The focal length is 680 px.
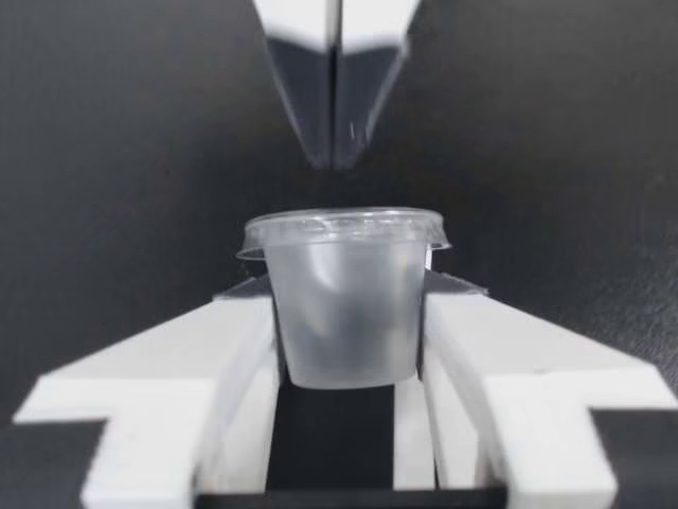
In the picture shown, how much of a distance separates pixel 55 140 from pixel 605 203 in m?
0.14

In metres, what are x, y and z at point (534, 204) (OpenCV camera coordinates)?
(0.043, -0.012, 0.167)

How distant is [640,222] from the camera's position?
0.541 ft

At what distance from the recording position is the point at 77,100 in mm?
180

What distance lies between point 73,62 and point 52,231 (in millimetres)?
52

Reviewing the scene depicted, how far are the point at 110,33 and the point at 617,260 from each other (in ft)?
0.48

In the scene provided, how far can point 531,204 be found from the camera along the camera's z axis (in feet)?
0.55

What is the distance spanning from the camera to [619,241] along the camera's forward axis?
163mm

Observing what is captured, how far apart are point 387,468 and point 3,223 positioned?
0.11 metres

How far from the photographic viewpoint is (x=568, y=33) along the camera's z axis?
0.19 m

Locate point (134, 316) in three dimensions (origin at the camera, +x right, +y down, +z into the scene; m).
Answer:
(-0.052, 0.015, 0.156)

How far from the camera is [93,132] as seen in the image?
0.18 meters

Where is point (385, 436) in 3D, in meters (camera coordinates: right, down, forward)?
(0.005, 0.040, 0.145)

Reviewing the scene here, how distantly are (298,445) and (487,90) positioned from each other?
4.07 inches

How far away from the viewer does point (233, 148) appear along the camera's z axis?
0.17 meters

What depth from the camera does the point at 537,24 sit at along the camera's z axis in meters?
0.19

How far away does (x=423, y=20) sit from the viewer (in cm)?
19.0

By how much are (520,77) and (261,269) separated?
87 mm
